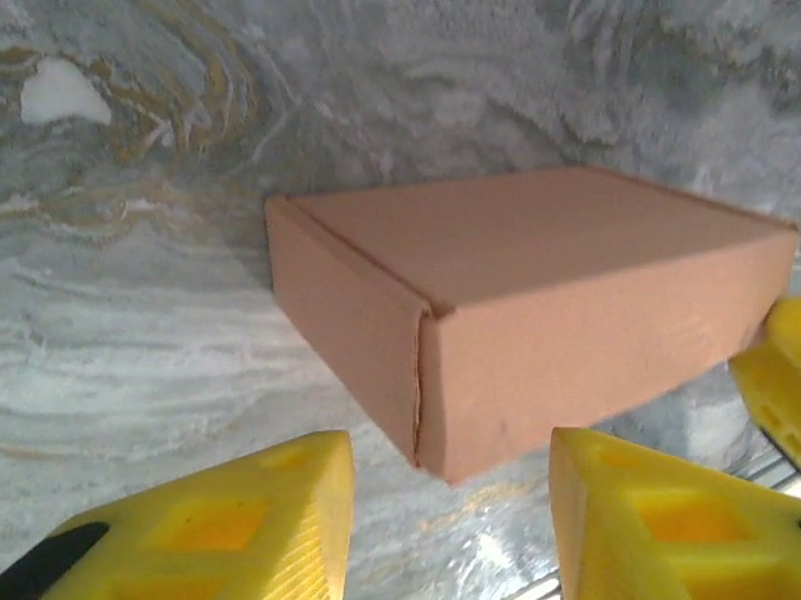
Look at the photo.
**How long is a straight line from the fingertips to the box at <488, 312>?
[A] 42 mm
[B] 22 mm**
A

